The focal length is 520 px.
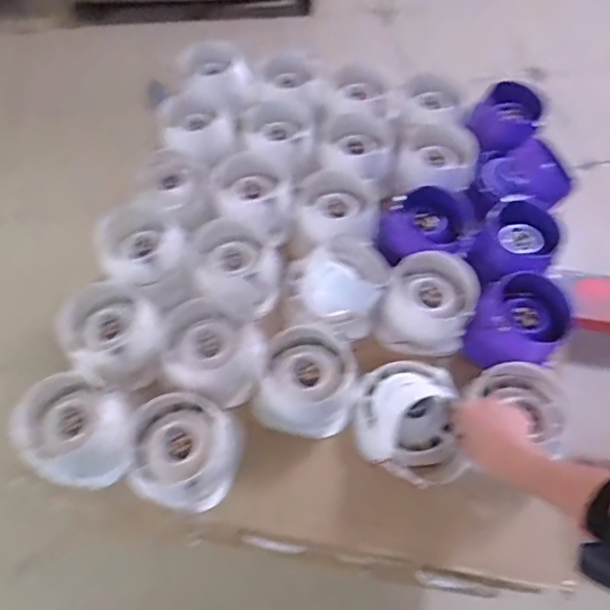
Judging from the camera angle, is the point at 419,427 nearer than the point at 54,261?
Yes

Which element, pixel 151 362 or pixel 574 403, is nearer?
pixel 151 362

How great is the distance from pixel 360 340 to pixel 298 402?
0.16 meters

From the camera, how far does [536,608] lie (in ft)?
3.42

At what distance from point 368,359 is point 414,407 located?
0.14 metres

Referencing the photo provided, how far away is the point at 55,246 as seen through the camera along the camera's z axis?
215.1 centimetres

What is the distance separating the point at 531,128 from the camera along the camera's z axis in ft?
2.98

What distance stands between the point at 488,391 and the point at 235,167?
53.6 cm

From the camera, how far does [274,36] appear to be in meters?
1.56

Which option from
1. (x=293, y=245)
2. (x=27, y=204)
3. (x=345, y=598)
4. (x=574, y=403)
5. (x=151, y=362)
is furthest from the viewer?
(x=27, y=204)

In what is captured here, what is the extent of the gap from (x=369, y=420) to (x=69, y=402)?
39.3cm

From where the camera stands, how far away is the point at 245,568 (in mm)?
1099

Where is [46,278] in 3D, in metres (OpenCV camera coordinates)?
(-1.068, -0.109, 2.129)

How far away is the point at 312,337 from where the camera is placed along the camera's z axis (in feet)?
2.37

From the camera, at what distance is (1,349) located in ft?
6.64

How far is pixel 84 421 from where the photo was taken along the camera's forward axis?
662mm

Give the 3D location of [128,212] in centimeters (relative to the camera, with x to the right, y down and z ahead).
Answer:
(-27.4, -14.4, 80.2)

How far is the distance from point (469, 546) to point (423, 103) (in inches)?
28.73

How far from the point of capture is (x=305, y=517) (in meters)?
0.77

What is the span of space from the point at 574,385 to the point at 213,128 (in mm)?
1161

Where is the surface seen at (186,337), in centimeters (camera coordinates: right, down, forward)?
(-16.5, 4.5, 71.7)

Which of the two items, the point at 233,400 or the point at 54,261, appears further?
the point at 54,261

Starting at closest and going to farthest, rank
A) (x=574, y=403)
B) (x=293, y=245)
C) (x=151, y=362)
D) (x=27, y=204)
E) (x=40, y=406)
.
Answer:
(x=40, y=406), (x=151, y=362), (x=293, y=245), (x=574, y=403), (x=27, y=204)
